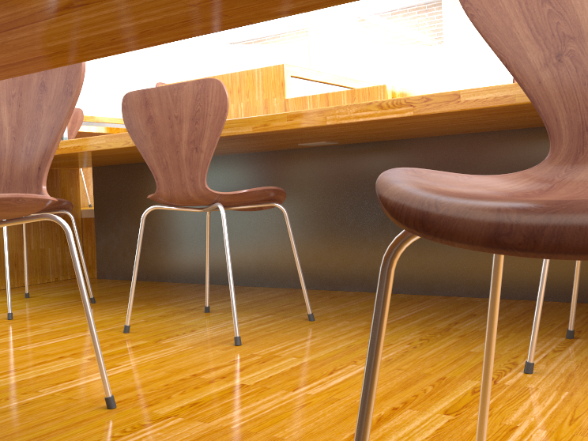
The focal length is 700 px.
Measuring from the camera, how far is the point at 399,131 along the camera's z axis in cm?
217

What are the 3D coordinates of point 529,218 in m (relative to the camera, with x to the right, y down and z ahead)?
(0.16, 0.00, 0.50)

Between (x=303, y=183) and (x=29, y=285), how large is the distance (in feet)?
4.80

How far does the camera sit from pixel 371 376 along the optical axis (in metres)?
0.57

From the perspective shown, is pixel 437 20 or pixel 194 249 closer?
pixel 194 249

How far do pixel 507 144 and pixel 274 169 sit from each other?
3.05 ft

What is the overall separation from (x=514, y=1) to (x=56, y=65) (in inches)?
21.8

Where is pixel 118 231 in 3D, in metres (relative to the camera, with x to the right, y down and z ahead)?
(-0.84, 0.06, 3.35)

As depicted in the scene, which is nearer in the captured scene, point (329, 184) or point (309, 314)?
point (309, 314)

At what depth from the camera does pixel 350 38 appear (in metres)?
5.71

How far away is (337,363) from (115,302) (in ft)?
4.31

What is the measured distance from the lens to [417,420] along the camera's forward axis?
1.18 metres

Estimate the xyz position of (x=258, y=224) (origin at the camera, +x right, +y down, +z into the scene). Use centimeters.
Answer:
(-15, 1, 289)

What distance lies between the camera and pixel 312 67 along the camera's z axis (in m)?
5.78

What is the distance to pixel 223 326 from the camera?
6.80ft

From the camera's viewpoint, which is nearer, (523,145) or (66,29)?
(66,29)

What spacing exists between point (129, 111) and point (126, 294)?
3.54 feet

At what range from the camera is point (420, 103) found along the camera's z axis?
1706 millimetres

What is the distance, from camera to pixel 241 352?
1.72 metres

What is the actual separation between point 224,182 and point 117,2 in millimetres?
2382

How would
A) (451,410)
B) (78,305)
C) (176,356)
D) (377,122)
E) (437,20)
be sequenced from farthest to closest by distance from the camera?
(437,20), (78,305), (377,122), (176,356), (451,410)

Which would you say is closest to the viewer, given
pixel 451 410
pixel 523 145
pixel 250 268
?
pixel 451 410

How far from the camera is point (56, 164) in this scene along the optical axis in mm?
3089
